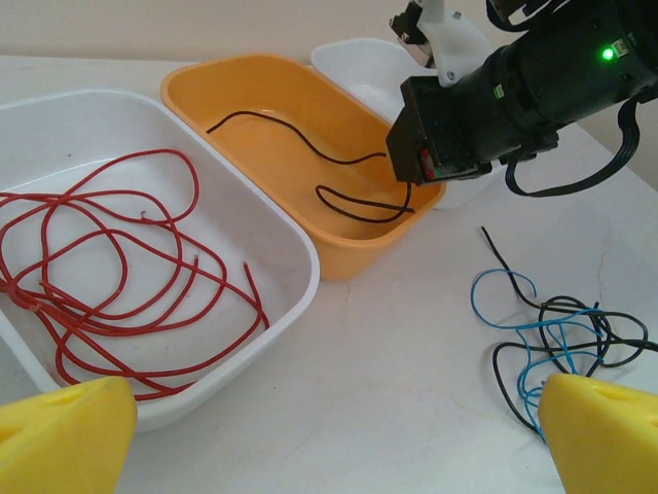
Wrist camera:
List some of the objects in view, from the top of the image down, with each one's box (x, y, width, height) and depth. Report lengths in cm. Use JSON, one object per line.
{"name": "white plastic bin", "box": [312, 38, 190, 172], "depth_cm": 53.4}
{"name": "orange plastic bin", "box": [161, 55, 284, 225], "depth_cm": 40.9}
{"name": "white plastic bin", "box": [0, 91, 319, 340], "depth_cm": 30.5}
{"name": "red wire", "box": [0, 149, 269, 251], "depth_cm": 24.2}
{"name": "black wire", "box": [481, 226, 177, 207], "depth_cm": 35.0}
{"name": "blue wire", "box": [471, 269, 133, 173], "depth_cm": 36.4}

